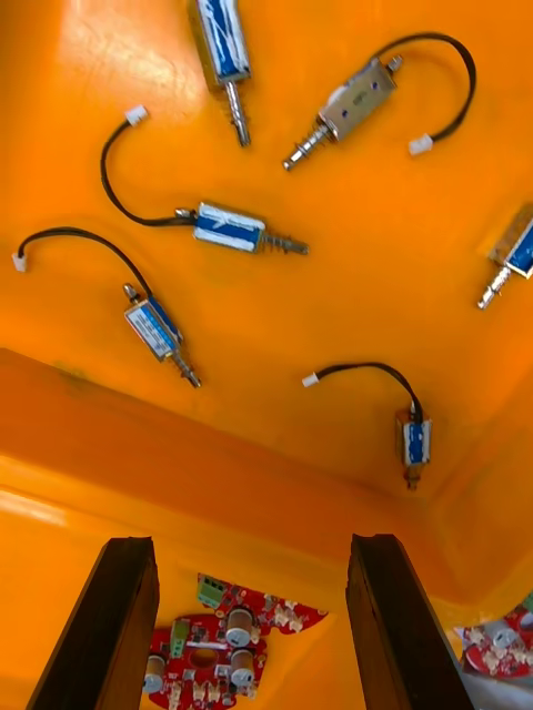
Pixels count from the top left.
**Depth-wise, how much farther is the spot at pixel (x=464, y=300) than the spot at pixel (x=210, y=160) in cm? Round it.**
3

**Estimate how far from the lens the spot at pixel (x=450, y=362) is. (in cm) Round it.**
24

**Give me the depth of the spot at pixel (x=328, y=345). (in cm) Round it.**
23

**I want to know how far the spot at pixel (x=24, y=111) is from the camera. (in cm) Round it.**
18

**The spot at pixel (x=374, y=161) and the spot at pixel (x=94, y=384): which is further from the camera?**
spot at pixel (x=94, y=384)

**How far is the spot at pixel (x=450, y=362) located from the spot at pixel (x=374, y=161) in cm? Round it.**
11

**Please determine how far apart the spot at pixel (x=328, y=345) and the spot at pixel (x=464, y=300) are. (in cm) Round it.**
7

